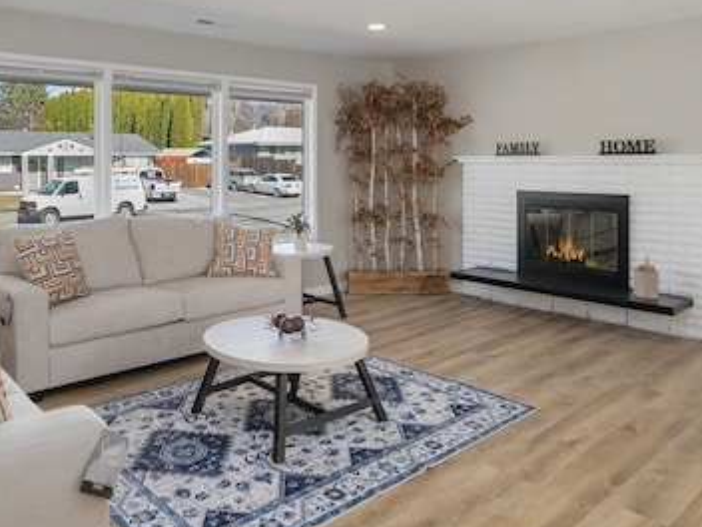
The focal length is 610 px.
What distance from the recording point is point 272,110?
18.8 feet

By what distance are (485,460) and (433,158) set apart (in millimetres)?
4000

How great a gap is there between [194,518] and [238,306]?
1.99 meters

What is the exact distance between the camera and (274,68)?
552 centimetres

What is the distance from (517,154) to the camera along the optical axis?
597 centimetres

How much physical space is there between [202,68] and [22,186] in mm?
1801

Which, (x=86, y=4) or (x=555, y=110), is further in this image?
(x=555, y=110)

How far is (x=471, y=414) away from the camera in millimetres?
3437

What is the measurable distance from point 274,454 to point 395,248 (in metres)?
4.09

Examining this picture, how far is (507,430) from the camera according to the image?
10.8 feet

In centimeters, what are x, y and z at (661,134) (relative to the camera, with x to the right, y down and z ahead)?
(238, -104, 527)

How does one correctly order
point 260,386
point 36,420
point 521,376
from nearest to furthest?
point 36,420 < point 260,386 < point 521,376

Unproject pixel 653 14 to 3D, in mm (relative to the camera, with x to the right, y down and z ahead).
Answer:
(2156, -1832, 4805)

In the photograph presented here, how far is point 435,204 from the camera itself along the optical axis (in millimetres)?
6616

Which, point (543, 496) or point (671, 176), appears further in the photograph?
point (671, 176)

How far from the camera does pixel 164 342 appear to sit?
148 inches

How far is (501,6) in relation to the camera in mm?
4339

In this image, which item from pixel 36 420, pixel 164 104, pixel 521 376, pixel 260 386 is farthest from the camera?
pixel 164 104

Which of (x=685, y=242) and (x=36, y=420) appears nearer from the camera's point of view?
(x=36, y=420)

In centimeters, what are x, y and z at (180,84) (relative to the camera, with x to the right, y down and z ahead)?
(-144, -151, 489)

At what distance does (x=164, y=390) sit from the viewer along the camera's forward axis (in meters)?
3.48

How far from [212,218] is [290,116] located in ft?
5.38

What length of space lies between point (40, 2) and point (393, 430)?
11.2ft
